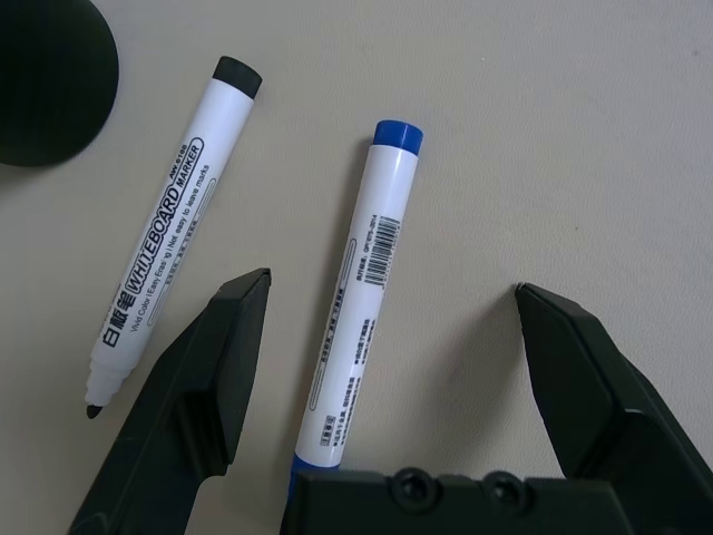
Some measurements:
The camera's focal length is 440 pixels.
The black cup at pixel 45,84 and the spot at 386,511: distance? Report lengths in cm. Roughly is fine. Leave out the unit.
14

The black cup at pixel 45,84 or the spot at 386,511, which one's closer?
spot at 386,511

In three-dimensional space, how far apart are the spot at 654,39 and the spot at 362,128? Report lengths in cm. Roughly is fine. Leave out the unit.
9

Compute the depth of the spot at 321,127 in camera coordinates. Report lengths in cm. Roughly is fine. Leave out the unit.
14

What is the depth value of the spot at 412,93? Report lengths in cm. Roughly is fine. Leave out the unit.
14

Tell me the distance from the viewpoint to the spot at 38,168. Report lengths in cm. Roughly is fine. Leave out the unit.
16

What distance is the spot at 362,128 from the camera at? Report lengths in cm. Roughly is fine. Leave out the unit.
14

